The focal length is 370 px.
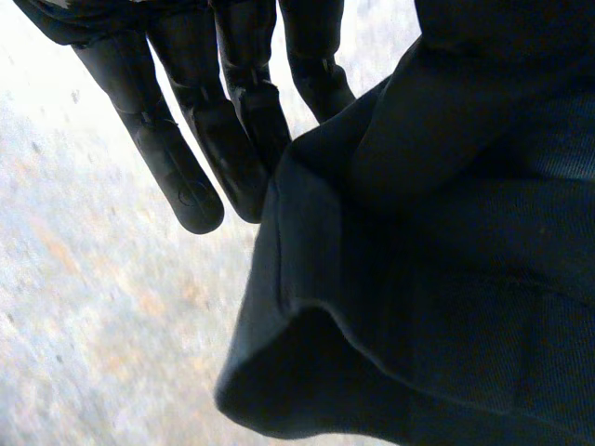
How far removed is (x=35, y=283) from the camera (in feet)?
1.728

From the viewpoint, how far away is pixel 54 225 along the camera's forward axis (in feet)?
1.782

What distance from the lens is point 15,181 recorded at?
1.806 feet

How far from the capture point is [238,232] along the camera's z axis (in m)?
0.561

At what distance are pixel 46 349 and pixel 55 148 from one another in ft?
0.993

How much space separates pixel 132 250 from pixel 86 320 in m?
0.117

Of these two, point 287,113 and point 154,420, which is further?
point 287,113

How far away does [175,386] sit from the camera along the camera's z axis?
51.6 cm

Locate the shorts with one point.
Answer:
(437, 278)

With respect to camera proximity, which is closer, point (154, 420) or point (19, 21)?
point (154, 420)

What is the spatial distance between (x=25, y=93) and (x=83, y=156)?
0.144 metres

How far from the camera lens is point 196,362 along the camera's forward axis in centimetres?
52.3

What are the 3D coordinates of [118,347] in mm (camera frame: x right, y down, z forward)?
(-258, 175, 519)

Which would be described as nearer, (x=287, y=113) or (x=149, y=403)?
(x=149, y=403)

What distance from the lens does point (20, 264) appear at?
0.530 m

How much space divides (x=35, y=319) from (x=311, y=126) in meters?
0.503

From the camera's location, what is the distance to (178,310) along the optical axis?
0.534 metres

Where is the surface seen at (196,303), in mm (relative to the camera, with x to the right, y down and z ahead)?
(-150, 114, 538)
